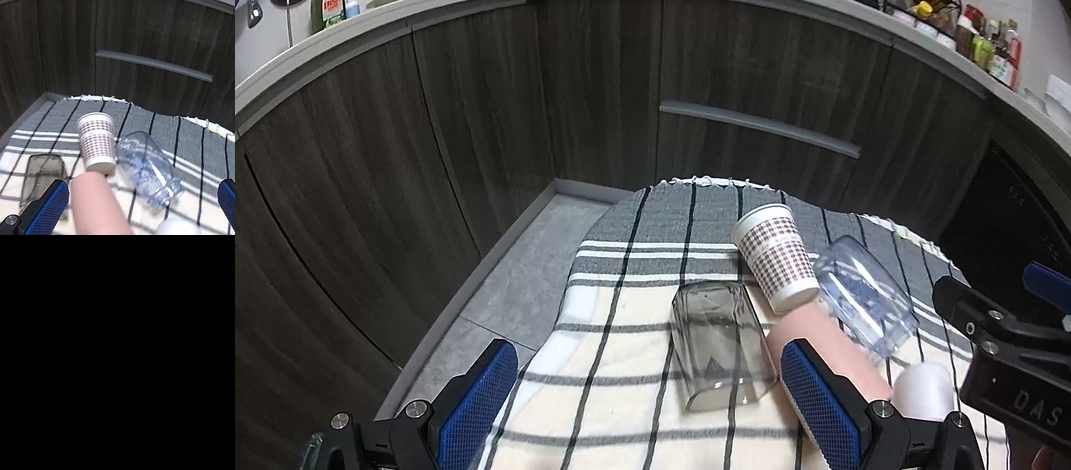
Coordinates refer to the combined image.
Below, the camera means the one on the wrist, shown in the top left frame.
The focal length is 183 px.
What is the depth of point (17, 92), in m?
0.837
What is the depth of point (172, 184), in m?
0.262
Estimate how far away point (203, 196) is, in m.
0.306
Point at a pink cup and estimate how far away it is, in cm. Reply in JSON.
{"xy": [99, 215], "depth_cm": 19.6}
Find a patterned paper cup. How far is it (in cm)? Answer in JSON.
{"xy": [96, 141], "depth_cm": 29.4}
